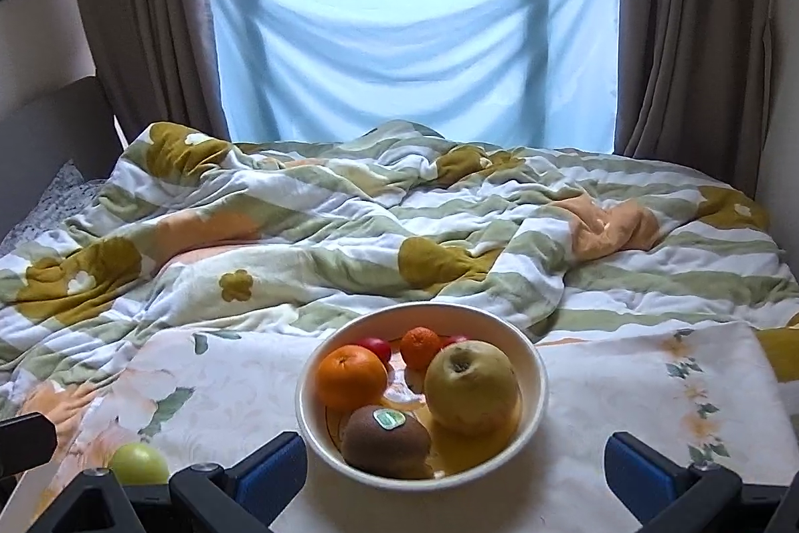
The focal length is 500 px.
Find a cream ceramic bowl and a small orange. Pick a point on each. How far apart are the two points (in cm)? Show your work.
Cream ceramic bowl: at (446, 321), depth ~ 45.3 cm
Small orange: at (350, 377), depth ~ 37.1 cm
Offset across the image ~ 8.4 cm
Depth offset = 45.3 - 37.1 = 8.2 cm
Straight-line distance = sqrt(offset across the image**2 + depth offset**2) = sqrt(8.4**2 + 8.2**2) = 11.7 cm
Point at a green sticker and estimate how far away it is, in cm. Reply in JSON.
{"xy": [391, 420], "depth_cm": 33.7}
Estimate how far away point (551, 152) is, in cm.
126.5
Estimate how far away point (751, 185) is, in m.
1.22
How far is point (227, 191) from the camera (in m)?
0.95
